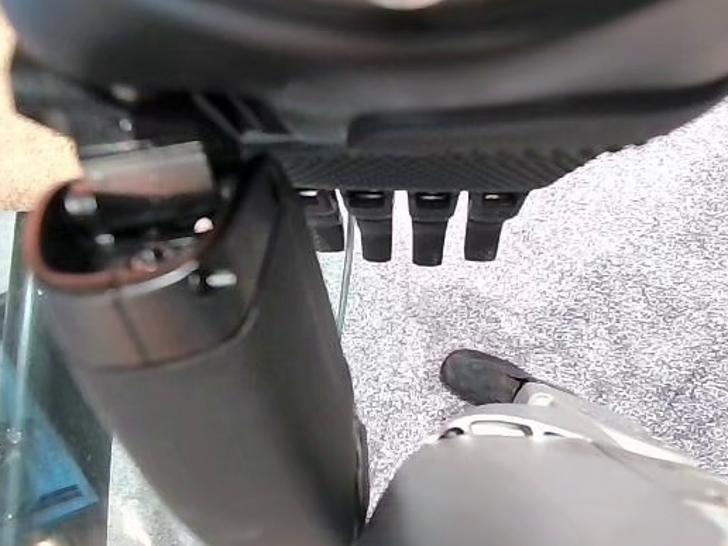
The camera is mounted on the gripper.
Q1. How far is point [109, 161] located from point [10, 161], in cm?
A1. 44.0

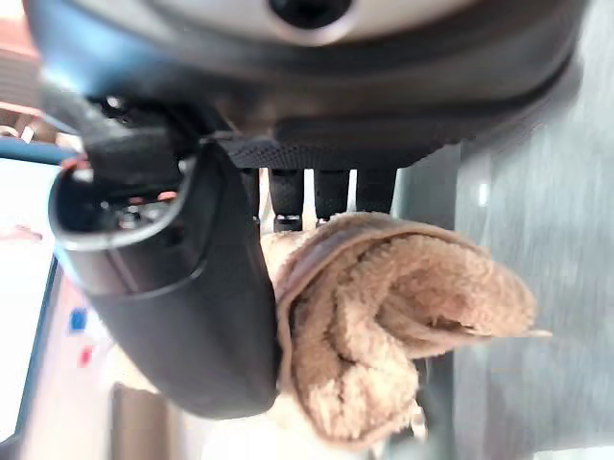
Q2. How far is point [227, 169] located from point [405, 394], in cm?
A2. 7.3

